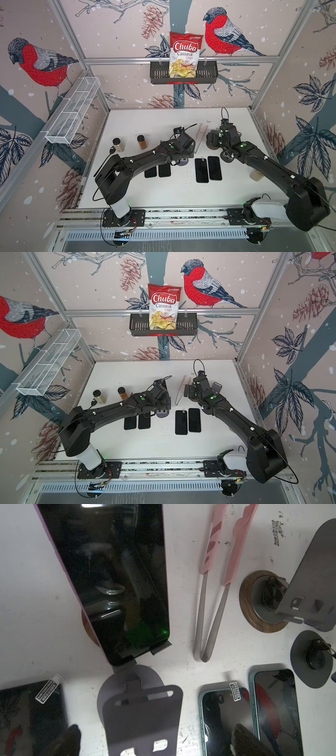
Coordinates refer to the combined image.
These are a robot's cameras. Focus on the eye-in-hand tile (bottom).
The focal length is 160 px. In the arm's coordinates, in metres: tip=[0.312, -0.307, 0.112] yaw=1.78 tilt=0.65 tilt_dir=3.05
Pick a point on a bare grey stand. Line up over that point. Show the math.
Bare grey stand: pixel (140, 715)
Going straight down, the gripper lands at: (148, 723)
Offset right in the picture ≈ -0.006 m
Offset up in the picture ≈ 0.006 m
Picture right, in the arm's axes = (cos(yaw), sin(yaw)) = (cos(1.78), sin(1.78)) = (-0.208, 0.978)
Picture up, in the arm's axes = (-sin(yaw), cos(yaw)) = (-0.978, -0.208)
Move = offset right × picture right + offset up × picture up = -0.006 × (-0.208, 0.978) + 0.006 × (-0.978, -0.208) = (-0.005, -0.007) m
Target = tip + move = (0.312, -0.307) + (-0.005, -0.007) = (0.307, -0.314) m
Length of the move = √((-0.005)² + (-0.007)²) = 0.009 m
Lined up to begin with (within 0.02 m)? 0.009 < 0.02, so yes
